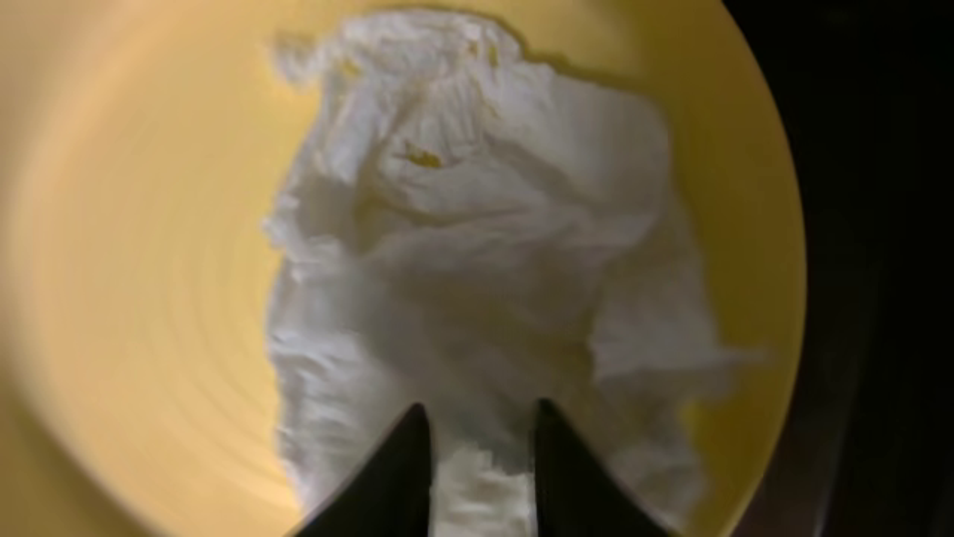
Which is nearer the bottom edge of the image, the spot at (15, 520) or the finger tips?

the spot at (15, 520)

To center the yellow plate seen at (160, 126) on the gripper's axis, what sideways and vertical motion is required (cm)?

7.2 centimeters left, 5.5 centimeters up

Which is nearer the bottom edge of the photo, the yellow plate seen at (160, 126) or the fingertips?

the fingertips

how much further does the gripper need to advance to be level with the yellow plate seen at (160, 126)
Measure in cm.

approximately 4.1 centimeters

